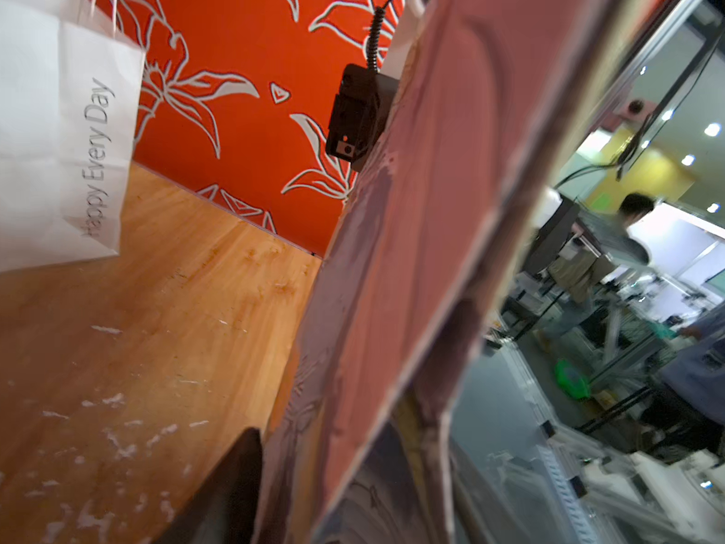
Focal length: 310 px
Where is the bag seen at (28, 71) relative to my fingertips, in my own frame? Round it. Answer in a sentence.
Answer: The fingertips need to go 30 cm left, 11 cm up and 27 cm forward.
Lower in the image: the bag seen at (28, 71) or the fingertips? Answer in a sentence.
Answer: In the image, the fingertips appear lower than the bag seen at (28, 71).
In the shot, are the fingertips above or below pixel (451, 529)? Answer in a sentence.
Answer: The fingertips appear above pixel (451, 529) in the shot.
